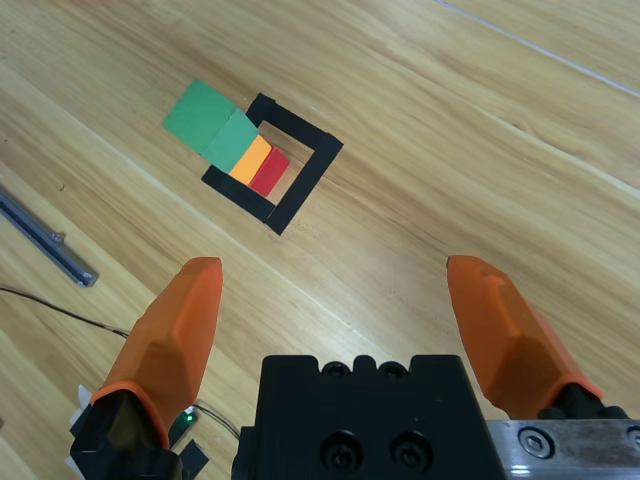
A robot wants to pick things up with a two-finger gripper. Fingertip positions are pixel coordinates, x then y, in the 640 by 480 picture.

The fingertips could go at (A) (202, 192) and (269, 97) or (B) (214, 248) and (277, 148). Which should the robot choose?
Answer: A

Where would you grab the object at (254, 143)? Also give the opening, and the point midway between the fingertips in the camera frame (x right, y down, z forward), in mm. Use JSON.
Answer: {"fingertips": [[187, 179], [259, 91]], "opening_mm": 83, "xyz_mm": [-71, -82, 285]}

